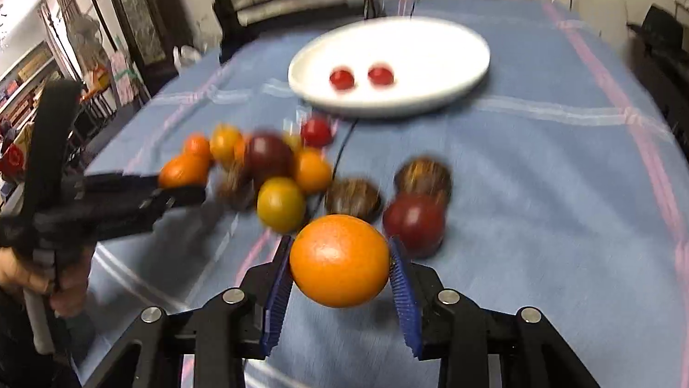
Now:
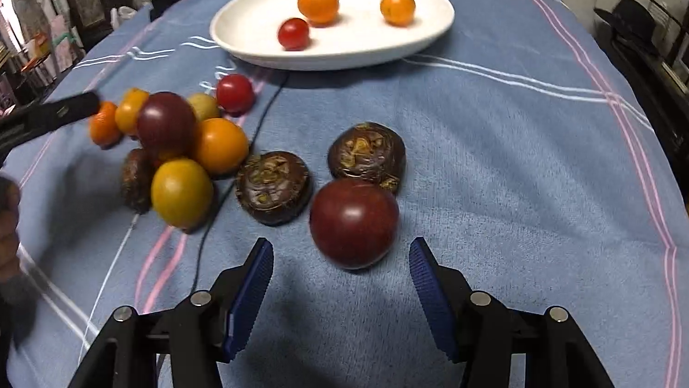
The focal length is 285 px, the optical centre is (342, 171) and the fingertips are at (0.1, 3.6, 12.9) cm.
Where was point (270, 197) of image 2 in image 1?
[353, 208]
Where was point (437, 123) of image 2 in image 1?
[477, 152]
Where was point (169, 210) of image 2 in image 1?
[272, 216]
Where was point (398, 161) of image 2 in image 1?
[446, 181]
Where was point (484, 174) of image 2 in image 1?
[514, 189]
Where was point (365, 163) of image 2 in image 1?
[422, 182]
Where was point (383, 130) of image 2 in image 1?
[435, 159]
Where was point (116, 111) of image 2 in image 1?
[210, 143]
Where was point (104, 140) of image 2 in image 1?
[198, 167]
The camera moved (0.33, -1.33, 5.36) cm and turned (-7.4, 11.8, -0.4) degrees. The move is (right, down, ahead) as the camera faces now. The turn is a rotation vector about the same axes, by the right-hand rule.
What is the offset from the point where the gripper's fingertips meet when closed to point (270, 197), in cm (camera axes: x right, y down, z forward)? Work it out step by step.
In image 1: (353, 208)
Lens distortion: small
With the camera's turn undone = (353, 208) rotated by (7.4, -11.8, 0.4) degrees = (294, 171)
Disparity in y = 171 - 197 = -26 px
Pixels from centre = 171 - 171 = 0 px
Depth = (focal length * move down - pixels from centre * move ahead) / disparity = (285 * (-1.33) - 0 * 5.36) / (-26) = (-379.05 - 0) / (-26) = -379.05 / (-26) = 14.6 cm
Right of the camera = (x - centre x) * depth / focal length = (270 - 342) * 14.6 / 285 = -3.7 cm
Down from the camera = (y - centre y) * depth / focal length = (197 - 171) * 14.6 / 285 = 1.3 cm
Offset = (right, down, depth) - fingertips = (-3.7, 1.3, 14.6) - (0.1, 3.6, 12.9) = (-3.8, -2.3, 1.7) cm
Would the fingertips close on that exact spot? no
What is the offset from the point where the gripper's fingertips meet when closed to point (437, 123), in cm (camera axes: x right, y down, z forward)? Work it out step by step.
In image 1: (477, 152)
Lens distortion: too large to triangulate
Estimated depth ≈ 18.6 cm
Right of the camera ≈ 6.5 cm
Down from the camera ≈ -3.2 cm
Offset = (right, down, depth) - fingertips = (6.5, -3.2, 18.6) - (0.1, 3.6, 12.9) = (6.4, -6.8, 5.7) cm
Would the fingertips close on that exact spot? no
